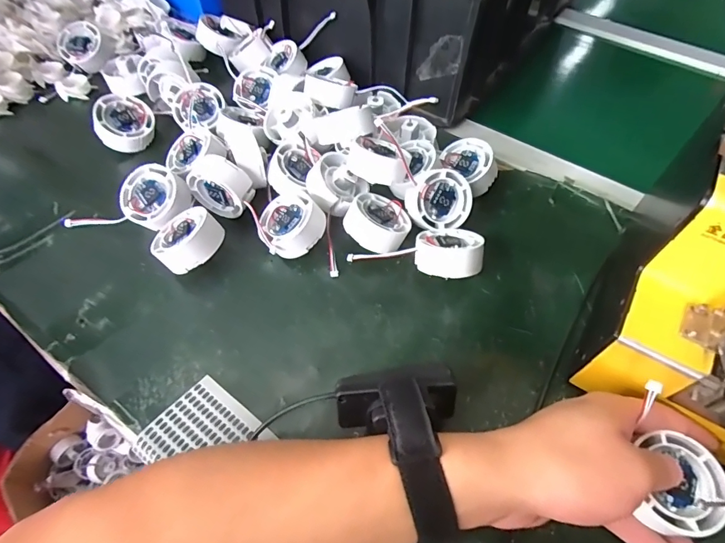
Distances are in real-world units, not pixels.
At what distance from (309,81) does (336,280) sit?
0.22 m

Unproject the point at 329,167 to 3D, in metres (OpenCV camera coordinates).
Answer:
(-0.030, -0.095, 0.390)

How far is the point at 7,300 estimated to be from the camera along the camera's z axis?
0.35 metres

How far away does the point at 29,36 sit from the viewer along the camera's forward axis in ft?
1.71

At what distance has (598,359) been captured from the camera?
0.27 metres

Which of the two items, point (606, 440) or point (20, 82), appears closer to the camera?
point (606, 440)

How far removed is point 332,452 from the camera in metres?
0.22

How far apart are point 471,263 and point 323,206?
14.0 centimetres

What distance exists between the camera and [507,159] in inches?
17.61

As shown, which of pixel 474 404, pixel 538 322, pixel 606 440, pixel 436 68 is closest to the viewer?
pixel 606 440

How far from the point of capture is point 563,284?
0.36 m

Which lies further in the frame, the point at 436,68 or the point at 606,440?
the point at 436,68

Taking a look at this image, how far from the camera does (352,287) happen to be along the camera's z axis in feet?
1.19

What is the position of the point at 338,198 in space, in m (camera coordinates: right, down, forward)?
(-0.022, -0.065, 0.382)

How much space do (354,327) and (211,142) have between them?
8.75 inches

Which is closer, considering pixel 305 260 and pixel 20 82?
pixel 305 260

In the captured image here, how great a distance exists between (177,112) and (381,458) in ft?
1.31

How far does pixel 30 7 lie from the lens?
554 mm

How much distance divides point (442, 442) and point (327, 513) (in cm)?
6.5

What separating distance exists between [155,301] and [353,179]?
0.20 meters

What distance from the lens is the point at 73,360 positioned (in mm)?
315

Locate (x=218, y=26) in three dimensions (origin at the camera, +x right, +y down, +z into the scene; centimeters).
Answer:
(-17.7, -30.1, 52.4)

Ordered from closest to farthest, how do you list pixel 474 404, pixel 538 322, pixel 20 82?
pixel 474 404 < pixel 538 322 < pixel 20 82
